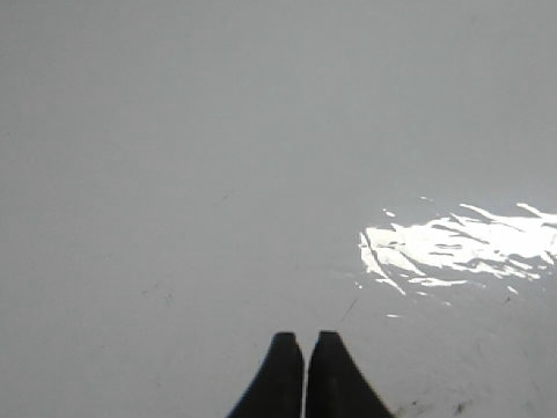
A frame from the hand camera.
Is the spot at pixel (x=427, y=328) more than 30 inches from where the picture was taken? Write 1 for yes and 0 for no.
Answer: 0
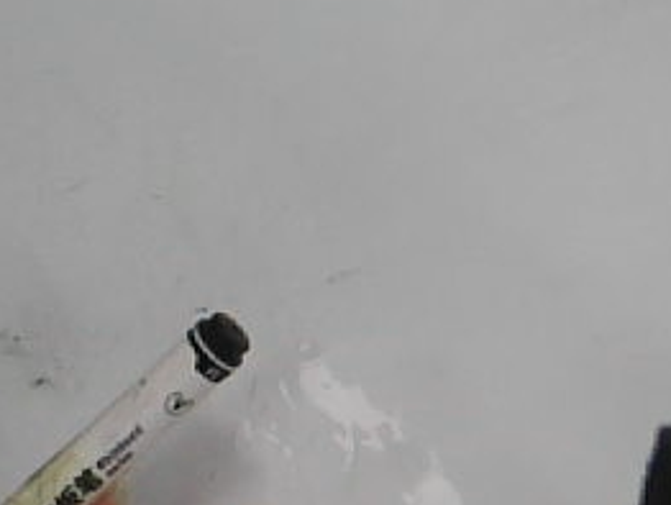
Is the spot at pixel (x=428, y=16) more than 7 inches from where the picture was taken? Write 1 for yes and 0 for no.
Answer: 1
